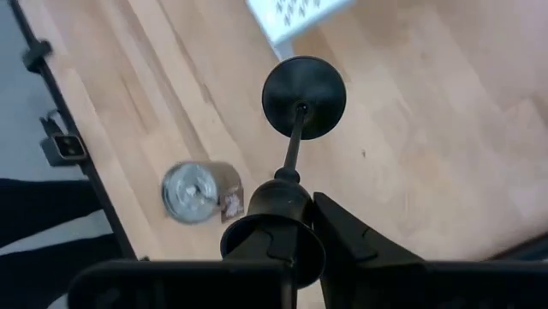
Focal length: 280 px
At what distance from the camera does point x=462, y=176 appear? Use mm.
It's 365 mm away.

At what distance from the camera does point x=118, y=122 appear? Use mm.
It's 464 mm away.

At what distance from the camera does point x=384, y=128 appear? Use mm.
It's 385 mm away.

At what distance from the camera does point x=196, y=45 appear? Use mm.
It's 440 mm away.

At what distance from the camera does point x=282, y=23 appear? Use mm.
It's 274 mm away.

